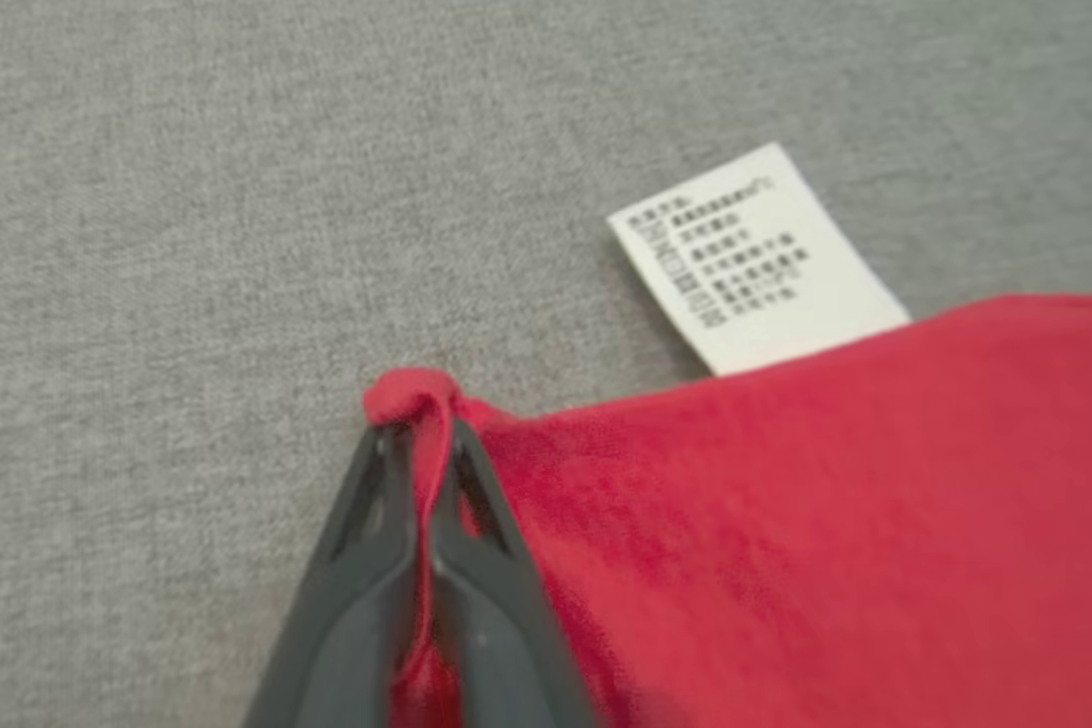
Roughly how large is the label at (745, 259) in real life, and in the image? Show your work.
Real size ~ 3.0 cm
Edge pixels: (686, 180), (814, 351)
Apparent size = sqrt((814 - 686)**2 + (351 - 180)**2) = 214 px
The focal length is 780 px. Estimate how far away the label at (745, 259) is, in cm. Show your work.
Distance = focal length * real size / apparent size = 780 * 3.0 / 214 = 10.9 cm
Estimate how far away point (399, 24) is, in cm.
14.3
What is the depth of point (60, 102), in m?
0.138
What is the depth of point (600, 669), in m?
0.081
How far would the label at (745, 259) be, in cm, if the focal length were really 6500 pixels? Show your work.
Distance = focal length * real size / apparent size = 6500 * 3.0 / 214 = 91.1 cm
